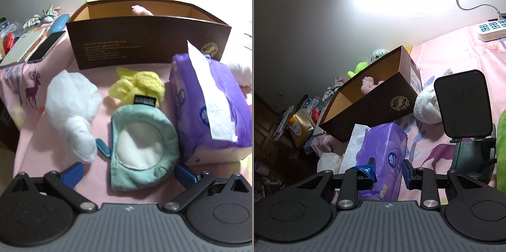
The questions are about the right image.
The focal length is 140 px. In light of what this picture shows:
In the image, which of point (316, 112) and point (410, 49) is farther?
point (316, 112)

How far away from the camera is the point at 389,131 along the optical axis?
0.275m

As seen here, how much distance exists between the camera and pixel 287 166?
215.4cm

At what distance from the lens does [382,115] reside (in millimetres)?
373

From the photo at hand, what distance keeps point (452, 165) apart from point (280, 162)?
2.768 m

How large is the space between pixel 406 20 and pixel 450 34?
8.37 inches

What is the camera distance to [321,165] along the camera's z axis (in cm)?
40.0

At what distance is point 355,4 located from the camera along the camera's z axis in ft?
1.709

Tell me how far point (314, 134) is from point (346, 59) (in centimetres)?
52.0

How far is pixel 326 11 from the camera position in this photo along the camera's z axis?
1.900 ft

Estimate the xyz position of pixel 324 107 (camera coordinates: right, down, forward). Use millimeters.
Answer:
(-377, -125, 938)

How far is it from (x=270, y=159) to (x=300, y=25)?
2329mm

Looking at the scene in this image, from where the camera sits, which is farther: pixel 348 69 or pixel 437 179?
pixel 348 69

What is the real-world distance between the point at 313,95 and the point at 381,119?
1160mm

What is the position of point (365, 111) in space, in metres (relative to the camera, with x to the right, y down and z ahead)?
(-0.037, -0.037, 0.363)

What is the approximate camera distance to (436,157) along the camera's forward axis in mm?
233

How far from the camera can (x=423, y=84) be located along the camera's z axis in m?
0.404

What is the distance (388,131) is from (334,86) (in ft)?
2.818

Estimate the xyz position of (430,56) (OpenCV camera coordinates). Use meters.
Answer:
(0.187, -0.262, 0.478)

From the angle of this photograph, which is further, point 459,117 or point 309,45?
point 309,45

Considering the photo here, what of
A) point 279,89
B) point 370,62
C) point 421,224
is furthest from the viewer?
point 279,89

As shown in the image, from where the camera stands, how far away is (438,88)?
0.572 ft

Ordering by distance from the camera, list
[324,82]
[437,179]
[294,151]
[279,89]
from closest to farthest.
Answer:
[437,179]
[324,82]
[294,151]
[279,89]
